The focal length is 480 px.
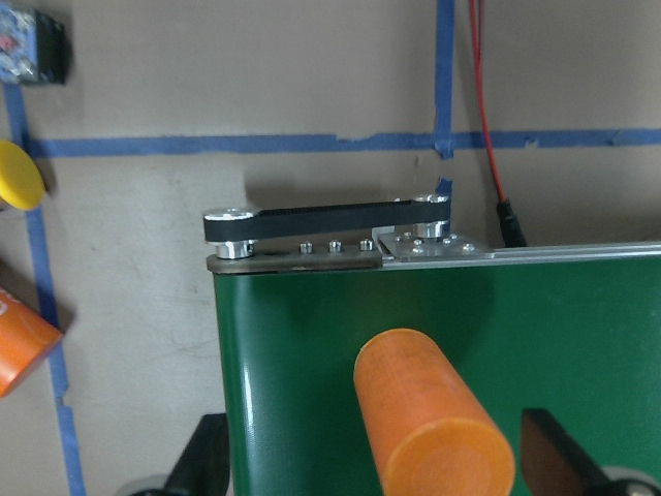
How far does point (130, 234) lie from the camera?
11.06 inches

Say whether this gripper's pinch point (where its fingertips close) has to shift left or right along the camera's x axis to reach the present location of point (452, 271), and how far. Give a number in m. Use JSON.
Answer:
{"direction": "right", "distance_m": 0.043}

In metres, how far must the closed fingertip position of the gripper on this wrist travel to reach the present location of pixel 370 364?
0.053

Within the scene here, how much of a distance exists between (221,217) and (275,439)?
0.112 m

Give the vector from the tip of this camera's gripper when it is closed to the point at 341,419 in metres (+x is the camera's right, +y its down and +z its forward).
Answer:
(-0.009, 0.025, 0.074)

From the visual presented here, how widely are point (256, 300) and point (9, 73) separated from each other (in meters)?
0.166

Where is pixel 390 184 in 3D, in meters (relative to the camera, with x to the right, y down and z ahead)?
(0.034, -0.039, 0.284)

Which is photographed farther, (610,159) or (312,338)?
(610,159)

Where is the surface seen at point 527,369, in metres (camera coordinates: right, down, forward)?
(0.095, 0.059, 0.235)

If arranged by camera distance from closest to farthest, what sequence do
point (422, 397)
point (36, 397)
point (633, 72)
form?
point (422, 397) < point (633, 72) < point (36, 397)

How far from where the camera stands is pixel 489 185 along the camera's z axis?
0.941 ft

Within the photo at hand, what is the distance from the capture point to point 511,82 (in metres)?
0.274

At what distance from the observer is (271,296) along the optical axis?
219 millimetres

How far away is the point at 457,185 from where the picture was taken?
0.286 meters

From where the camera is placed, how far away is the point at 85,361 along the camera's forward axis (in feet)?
0.974

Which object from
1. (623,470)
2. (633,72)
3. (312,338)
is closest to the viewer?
(312,338)

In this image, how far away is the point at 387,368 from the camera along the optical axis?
0.657 feet

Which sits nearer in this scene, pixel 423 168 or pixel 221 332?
pixel 221 332

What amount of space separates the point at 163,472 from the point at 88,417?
6.1 centimetres

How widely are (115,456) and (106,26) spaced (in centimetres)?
26.1

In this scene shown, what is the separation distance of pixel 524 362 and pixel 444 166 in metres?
0.118

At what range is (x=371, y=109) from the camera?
273 millimetres

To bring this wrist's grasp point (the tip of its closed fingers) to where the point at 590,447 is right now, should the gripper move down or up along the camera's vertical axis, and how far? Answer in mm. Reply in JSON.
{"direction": "down", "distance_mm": 45}

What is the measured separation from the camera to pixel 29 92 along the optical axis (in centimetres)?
26.1

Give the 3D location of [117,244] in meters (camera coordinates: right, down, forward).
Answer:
(-0.127, -0.003, 0.282)

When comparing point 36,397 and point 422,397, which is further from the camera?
point 36,397

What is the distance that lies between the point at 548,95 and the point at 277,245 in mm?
182
